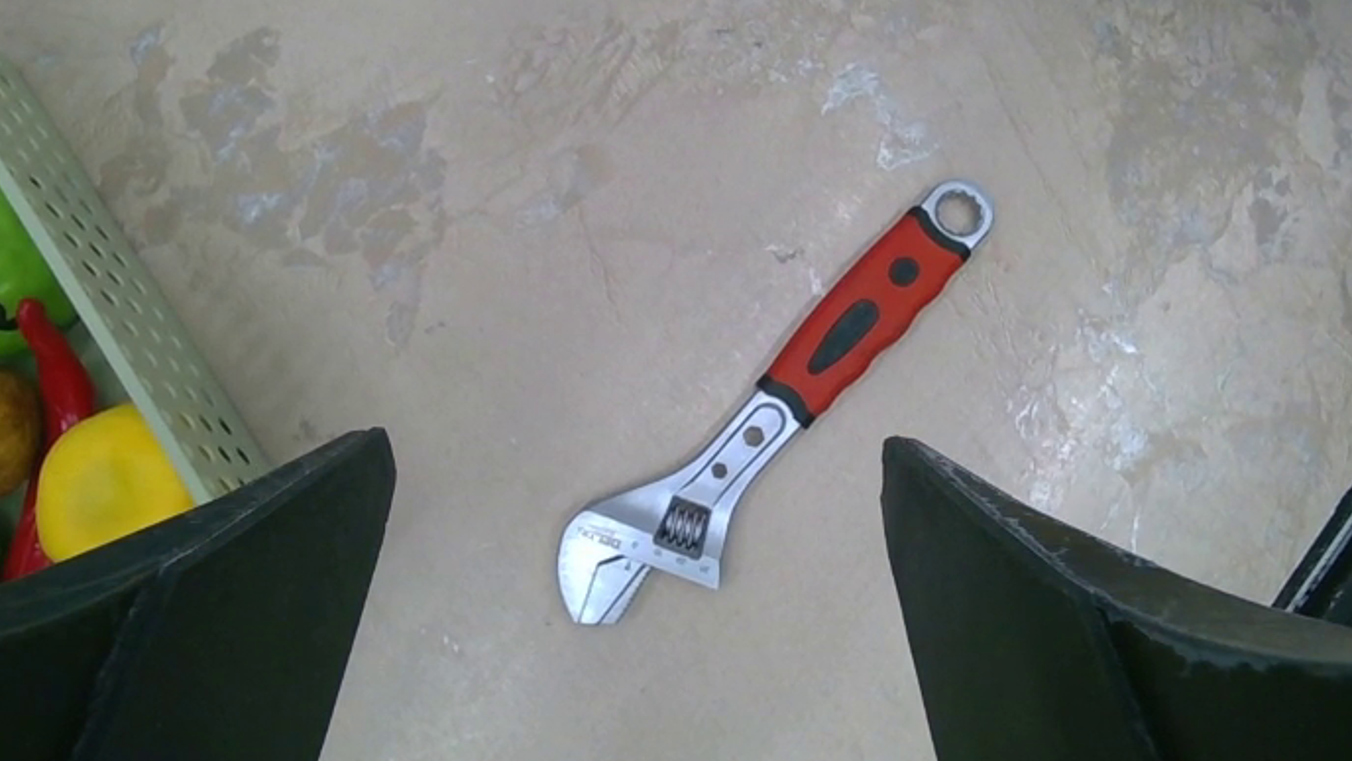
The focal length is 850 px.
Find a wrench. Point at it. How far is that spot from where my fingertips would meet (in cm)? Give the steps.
Where the fingertips would meet: pixel (633, 451), depth ≈ 14.8 cm
Wrench: pixel (655, 527), depth ≈ 35.2 cm
Forward = object depth - fingertip depth = 35.2 - 14.8 = 20.4 cm
Right of the fingertips ≈ -0.1 cm
Down from the fingertips ≈ 6.6 cm
Straight-line distance = √(forward² + right² + down²) = √(20.4² + (-0.1)² + 6.6²) = 21.4 cm
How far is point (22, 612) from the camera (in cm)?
7.2
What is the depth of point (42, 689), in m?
0.066
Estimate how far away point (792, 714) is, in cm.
35.3
